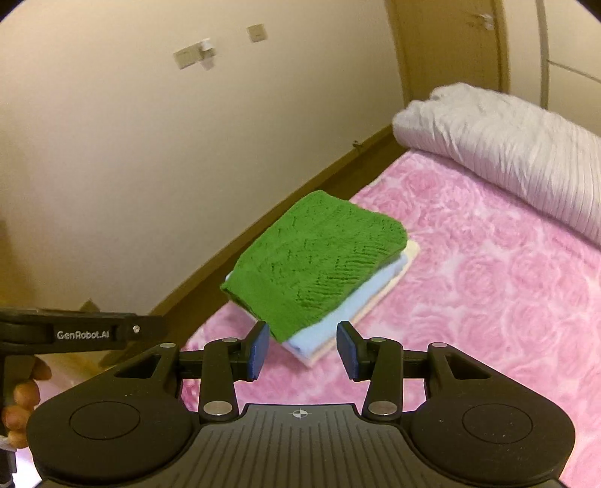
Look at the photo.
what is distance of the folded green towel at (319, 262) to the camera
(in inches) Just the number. 18
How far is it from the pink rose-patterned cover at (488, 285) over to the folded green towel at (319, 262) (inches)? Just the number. 13
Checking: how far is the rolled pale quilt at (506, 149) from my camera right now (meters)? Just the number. 0.53
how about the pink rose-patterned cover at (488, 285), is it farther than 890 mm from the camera No
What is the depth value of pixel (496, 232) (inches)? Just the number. 20
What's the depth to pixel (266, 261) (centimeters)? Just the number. 48
